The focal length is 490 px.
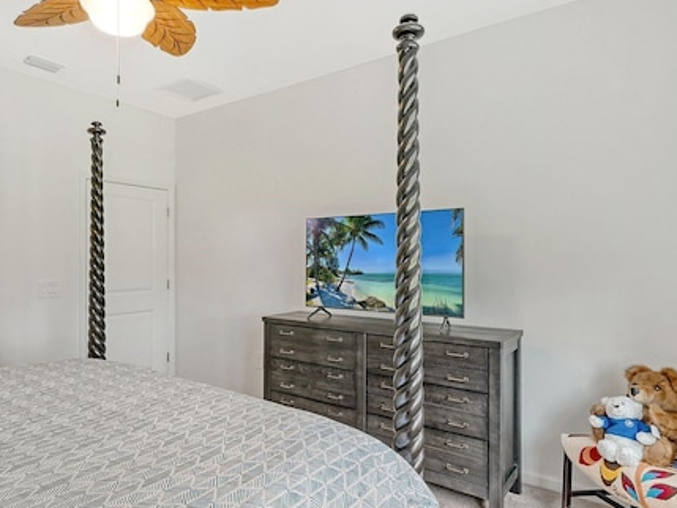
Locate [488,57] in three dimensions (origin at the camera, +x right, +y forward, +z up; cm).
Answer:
(89, 308, 119)

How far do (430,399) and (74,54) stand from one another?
3.15 meters

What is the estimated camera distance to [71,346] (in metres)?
3.70

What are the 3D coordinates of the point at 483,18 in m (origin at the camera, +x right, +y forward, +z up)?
(0.82, 2.96, 1.37)

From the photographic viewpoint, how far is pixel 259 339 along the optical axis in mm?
4053

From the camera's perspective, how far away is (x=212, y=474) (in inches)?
47.3

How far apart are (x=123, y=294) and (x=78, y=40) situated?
2.13 metres

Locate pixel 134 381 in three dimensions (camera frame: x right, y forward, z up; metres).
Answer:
(-0.89, 2.02, -0.55)

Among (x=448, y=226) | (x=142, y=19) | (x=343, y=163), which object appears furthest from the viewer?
(x=343, y=163)

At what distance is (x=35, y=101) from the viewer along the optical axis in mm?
3462

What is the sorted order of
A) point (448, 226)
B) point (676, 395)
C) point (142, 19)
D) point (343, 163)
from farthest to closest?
point (343, 163), point (448, 226), point (676, 395), point (142, 19)

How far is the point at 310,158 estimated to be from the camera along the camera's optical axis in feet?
12.5

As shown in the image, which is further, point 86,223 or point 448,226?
point 86,223

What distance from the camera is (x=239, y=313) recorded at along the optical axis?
416 centimetres

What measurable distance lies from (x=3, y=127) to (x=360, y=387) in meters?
3.09

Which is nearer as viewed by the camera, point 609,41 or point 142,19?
point 142,19

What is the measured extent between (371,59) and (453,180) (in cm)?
106

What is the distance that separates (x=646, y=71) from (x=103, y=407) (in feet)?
9.79

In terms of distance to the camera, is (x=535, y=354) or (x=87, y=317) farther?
(x=87, y=317)

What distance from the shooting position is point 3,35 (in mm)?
2790

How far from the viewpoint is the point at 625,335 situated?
8.91 ft

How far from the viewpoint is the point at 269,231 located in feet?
13.1

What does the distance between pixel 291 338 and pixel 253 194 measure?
1.49 metres
